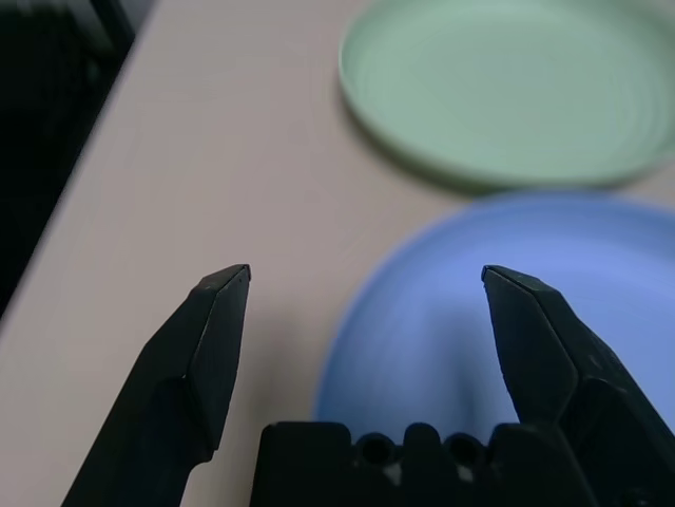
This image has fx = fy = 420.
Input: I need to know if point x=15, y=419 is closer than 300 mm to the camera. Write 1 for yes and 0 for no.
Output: 1
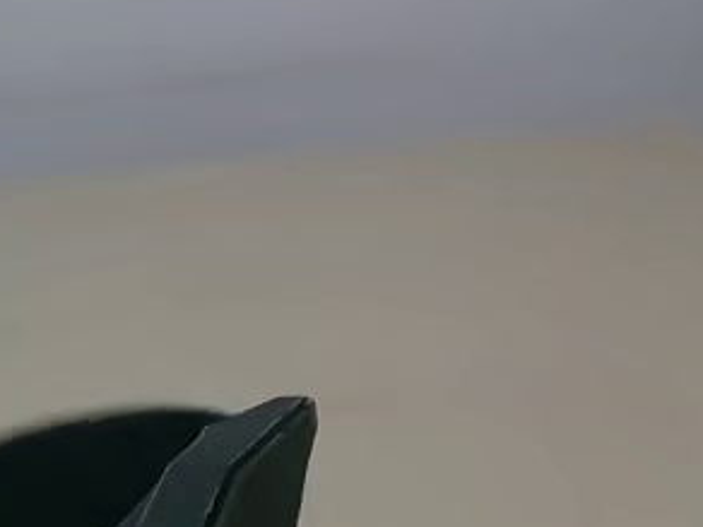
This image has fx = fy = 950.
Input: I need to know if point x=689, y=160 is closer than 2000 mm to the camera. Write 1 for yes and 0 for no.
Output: 1
